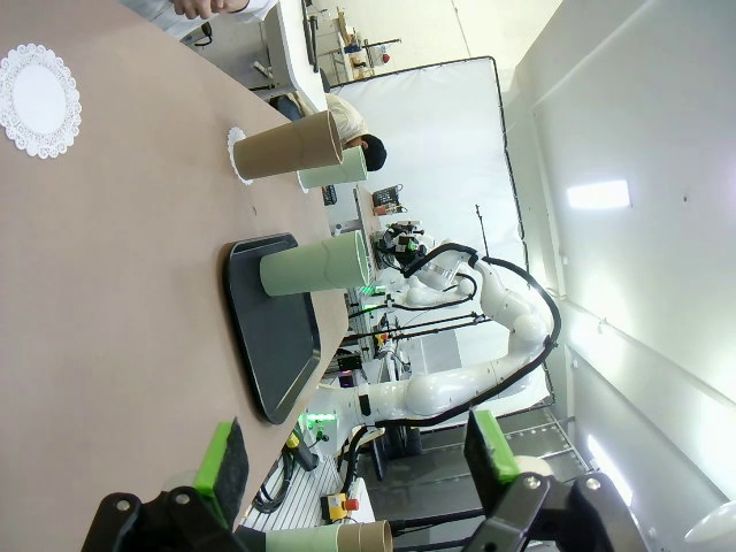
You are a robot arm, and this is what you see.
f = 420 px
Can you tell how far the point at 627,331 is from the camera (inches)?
108.8 in

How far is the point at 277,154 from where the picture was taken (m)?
0.590 m

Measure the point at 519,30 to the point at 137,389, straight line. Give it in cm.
594.3 cm

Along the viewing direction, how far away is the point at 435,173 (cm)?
358.4 cm

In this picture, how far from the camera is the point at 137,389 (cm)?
31.0 cm

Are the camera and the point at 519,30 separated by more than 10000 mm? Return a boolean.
False

